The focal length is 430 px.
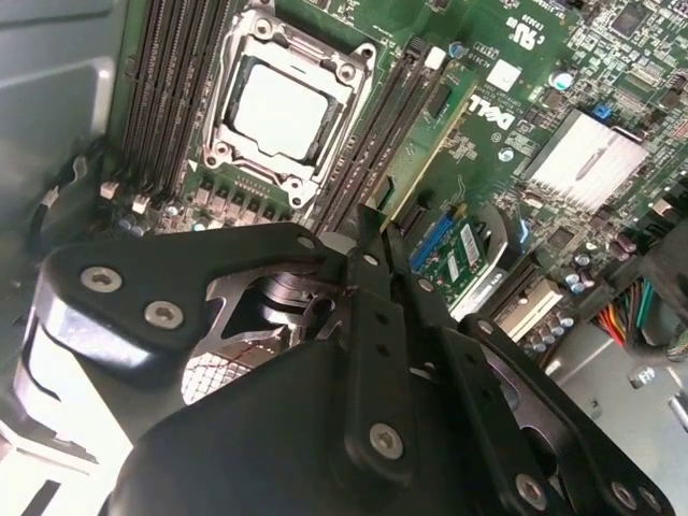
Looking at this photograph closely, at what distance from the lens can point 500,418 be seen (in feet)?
0.27

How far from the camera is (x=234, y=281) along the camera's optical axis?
95mm

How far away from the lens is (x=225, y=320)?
99 millimetres

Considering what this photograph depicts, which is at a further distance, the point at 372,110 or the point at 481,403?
the point at 372,110

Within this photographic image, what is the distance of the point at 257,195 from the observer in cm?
26.5

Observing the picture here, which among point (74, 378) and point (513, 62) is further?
point (513, 62)

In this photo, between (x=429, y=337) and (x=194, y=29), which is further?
(x=194, y=29)

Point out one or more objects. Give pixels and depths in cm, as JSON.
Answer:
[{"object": "bright metal hub", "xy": [284, 295], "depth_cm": 11.3}]

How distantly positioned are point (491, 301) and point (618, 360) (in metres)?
0.08

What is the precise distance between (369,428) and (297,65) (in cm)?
19.6

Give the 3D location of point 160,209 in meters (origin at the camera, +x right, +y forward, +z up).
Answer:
(-0.114, 0.267, 0.029)

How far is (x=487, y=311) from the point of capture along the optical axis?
0.938ft

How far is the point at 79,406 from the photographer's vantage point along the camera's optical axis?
0.240 feet

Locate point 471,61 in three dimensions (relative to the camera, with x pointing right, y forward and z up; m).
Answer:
(0.065, 0.212, 0.097)

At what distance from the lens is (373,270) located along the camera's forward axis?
4.95 inches

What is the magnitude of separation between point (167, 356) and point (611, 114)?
24.1 centimetres

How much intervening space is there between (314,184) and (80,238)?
0.16m

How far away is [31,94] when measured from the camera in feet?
0.60
